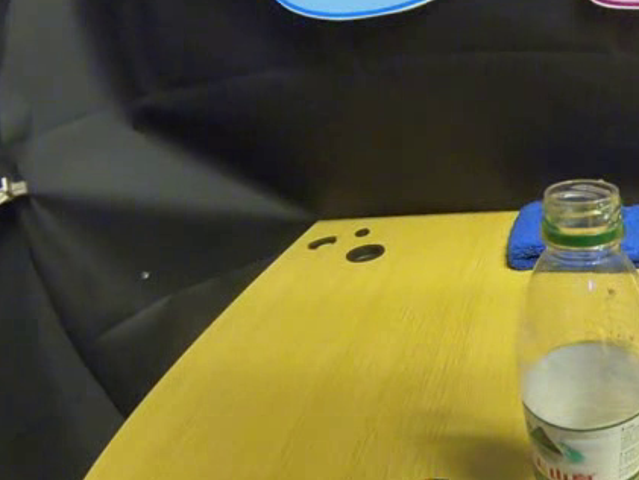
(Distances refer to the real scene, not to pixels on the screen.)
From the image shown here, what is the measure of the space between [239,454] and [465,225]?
46.6 cm

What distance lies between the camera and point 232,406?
42.6cm

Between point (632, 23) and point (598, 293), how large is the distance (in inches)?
19.66

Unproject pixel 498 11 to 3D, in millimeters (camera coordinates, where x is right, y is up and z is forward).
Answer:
(177, 310, 502)

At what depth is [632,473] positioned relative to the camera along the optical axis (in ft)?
0.57

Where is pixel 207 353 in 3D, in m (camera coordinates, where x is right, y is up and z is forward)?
(-0.135, -0.129, 0.523)

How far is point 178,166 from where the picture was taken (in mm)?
739

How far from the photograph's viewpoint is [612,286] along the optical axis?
0.15 metres

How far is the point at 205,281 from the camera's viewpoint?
2.576 feet

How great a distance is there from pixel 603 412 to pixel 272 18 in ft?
2.06

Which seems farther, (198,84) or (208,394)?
(198,84)

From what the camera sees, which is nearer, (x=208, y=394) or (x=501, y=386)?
(x=501, y=386)

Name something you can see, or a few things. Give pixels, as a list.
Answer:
- clear water bottle (586,365)

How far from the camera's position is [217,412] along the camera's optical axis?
16.67 inches

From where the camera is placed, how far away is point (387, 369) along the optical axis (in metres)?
0.42

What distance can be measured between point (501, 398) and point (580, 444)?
17.8 cm

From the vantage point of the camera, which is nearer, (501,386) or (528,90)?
(501,386)

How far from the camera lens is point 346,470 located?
32.0 centimetres
